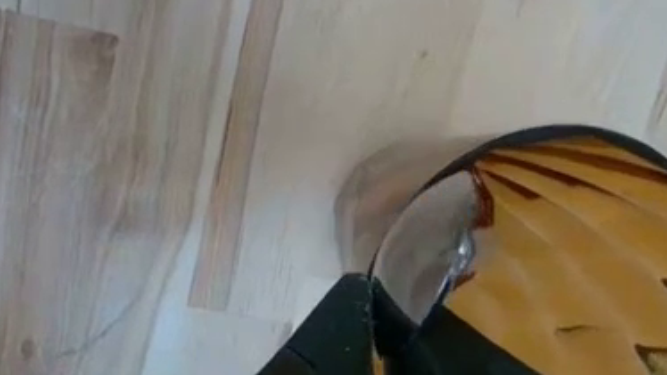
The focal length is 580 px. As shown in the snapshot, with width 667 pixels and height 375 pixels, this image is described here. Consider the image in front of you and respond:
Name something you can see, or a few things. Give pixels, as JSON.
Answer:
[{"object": "small metal spoon", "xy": [437, 247]}, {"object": "amber ribbed glass", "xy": [592, 277]}]

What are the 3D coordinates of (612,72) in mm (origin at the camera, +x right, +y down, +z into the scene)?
(124, -51, 257)

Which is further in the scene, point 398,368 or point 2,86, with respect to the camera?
point 2,86

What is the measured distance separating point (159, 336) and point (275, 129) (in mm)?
101

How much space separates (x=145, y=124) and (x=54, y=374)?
0.370 ft

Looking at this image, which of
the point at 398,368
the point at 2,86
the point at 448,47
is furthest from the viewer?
the point at 448,47

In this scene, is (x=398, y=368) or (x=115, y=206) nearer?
(x=398, y=368)

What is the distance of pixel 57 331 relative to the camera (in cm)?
23.7

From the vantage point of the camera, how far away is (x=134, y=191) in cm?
23.3

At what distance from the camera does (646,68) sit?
0.260m

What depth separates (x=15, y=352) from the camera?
235mm

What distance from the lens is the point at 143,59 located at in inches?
8.85

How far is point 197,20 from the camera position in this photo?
0.226m

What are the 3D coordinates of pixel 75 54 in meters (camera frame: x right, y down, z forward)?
(-0.099, -0.051, 0.220)

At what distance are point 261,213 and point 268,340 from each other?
0.189ft

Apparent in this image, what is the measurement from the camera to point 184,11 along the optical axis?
22.4cm

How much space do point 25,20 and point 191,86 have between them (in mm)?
65

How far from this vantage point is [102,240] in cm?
23.4
